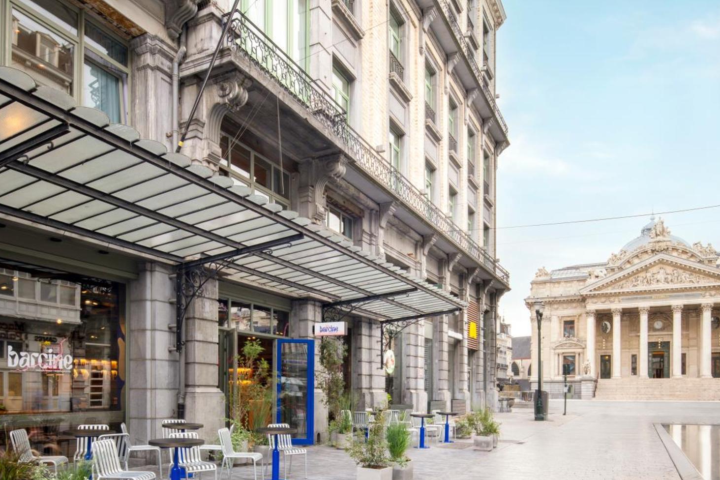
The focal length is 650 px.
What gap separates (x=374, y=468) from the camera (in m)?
10.2

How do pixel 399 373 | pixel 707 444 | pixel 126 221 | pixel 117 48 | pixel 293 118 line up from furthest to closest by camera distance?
pixel 399 373 > pixel 707 444 > pixel 293 118 > pixel 117 48 > pixel 126 221

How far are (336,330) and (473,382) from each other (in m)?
20.6

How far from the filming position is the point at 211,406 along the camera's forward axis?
43.0 ft

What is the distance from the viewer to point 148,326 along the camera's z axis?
482 inches

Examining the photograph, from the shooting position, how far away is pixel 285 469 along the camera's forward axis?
12.3 m

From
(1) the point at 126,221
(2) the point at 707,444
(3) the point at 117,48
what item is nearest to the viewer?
(1) the point at 126,221

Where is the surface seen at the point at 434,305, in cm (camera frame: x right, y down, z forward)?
(239, 209, 2060)

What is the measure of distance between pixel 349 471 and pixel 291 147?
26.9ft

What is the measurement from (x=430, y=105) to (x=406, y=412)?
54.8 ft

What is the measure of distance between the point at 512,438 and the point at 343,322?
25.7 ft

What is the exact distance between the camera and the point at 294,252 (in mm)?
13311

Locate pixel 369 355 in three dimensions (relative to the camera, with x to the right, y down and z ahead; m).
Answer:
(0.33, 3.85, 21.49)

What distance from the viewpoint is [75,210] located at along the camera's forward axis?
982 centimetres

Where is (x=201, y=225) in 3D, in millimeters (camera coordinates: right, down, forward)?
(-2628, -243, 10917)

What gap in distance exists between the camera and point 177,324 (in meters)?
12.8

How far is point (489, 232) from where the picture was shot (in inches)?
1510

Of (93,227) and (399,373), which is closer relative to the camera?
(93,227)

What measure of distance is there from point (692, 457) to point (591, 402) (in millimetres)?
52295

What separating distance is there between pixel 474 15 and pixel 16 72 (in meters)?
33.0

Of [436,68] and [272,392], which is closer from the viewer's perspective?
[272,392]

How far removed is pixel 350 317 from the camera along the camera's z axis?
21.0 meters

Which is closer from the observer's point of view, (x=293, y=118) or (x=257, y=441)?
(x=257, y=441)
